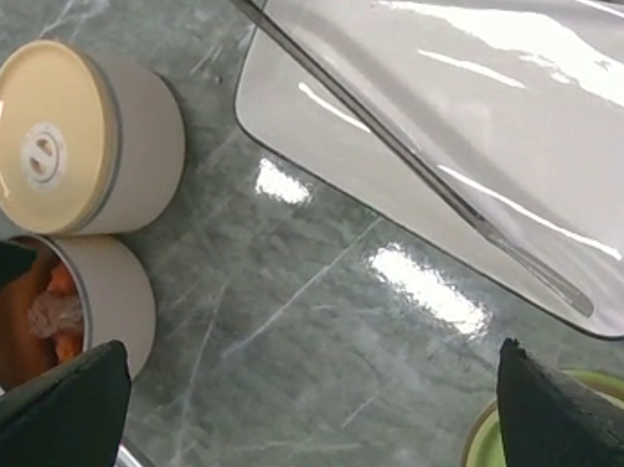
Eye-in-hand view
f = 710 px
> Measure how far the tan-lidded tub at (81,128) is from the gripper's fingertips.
31.0 cm
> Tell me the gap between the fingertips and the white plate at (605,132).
21.5 cm
